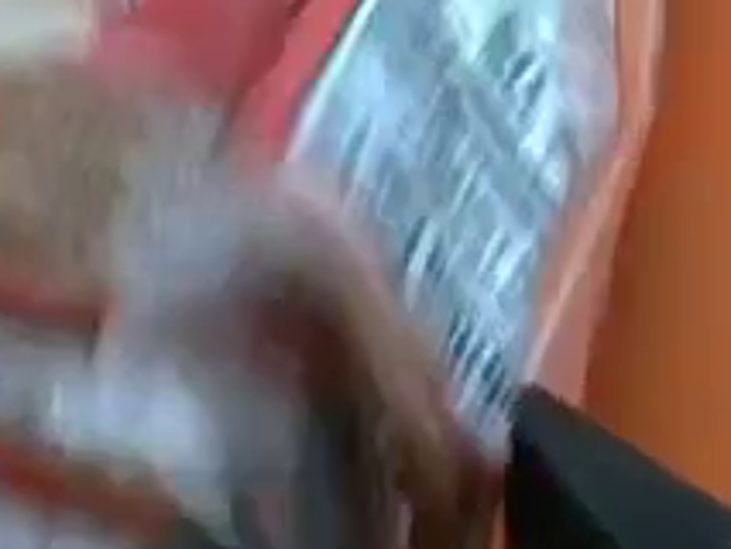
Question: i need the depth for the red packet at (101, 128)
(Unit: mm)
Answer: 138

Question: Compute the depth difference, the spot at (657, 341) minus the spot at (18, 204). (Unit: mm)
Answer: 66

Question: Camera-to-spot at (592, 519) range, in mm?
Answer: 80

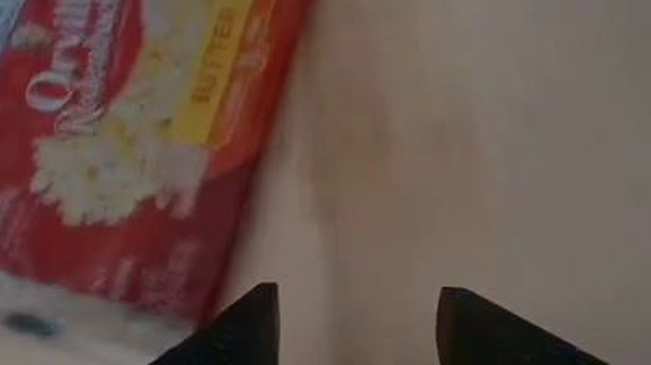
Question: i need the depth for the spot at (190, 232)
(Unit: mm)
Answer: 148

Question: Compute the depth difference, the spot at (584, 279) minus the spot at (441, 307). (Unit: mm)
Answer: 20

Question: Camera-to-bag at (105, 136) range, in mm?
Answer: 166

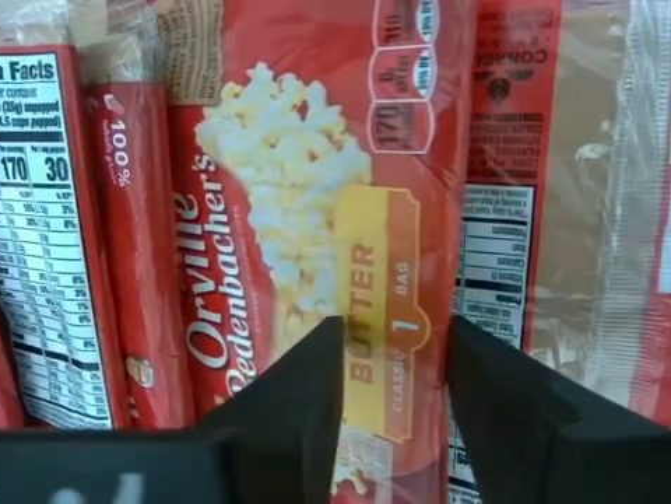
Question: i need the depth for the butter bag at (318, 210)
(Unit: mm)
Answer: 101

Question: Camera-to-spot at (527, 49) range, in mm?
Answer: 99

